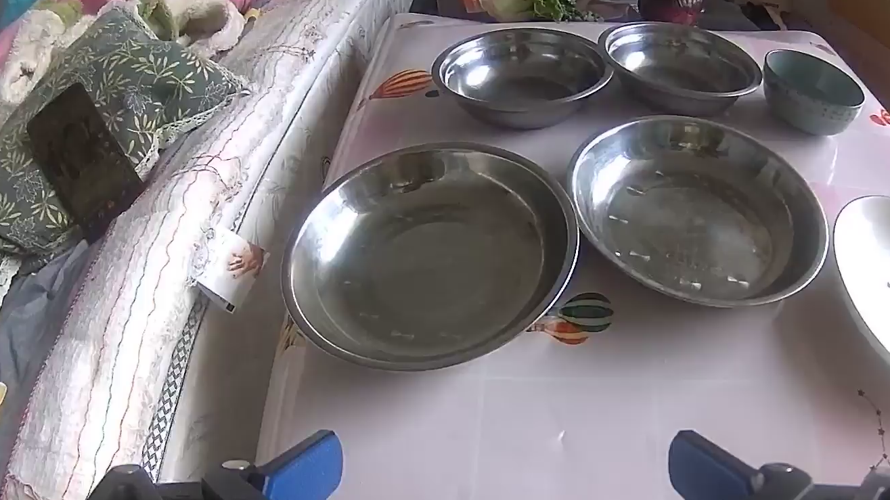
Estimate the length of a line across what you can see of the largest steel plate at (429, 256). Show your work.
Actual size: about 20.0 cm
Edge pixels: (288, 310), (569, 203)
Size in the image = sqrt((569 - 288)^2 + (310 - 203)^2) = 301 px
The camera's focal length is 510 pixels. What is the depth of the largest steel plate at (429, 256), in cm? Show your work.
Depth = focal length * actual size / size in the image = 510 * 20.0 / 301 = 33.9 cm
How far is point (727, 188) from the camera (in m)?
0.380
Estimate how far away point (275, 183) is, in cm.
49.4
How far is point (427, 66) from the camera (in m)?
0.533
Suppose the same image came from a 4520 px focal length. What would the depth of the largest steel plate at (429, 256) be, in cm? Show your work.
Depth = focal length * actual size / size in the image = 4520 * 20.0 / 301 = 300.3 cm
